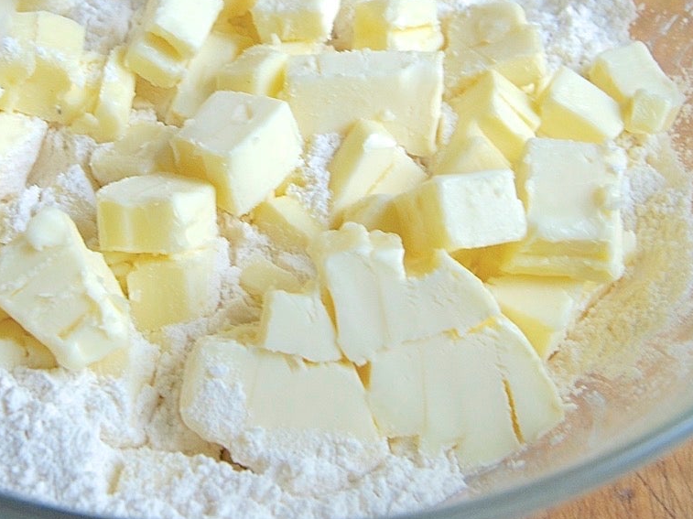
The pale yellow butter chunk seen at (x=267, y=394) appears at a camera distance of 0.367 m.
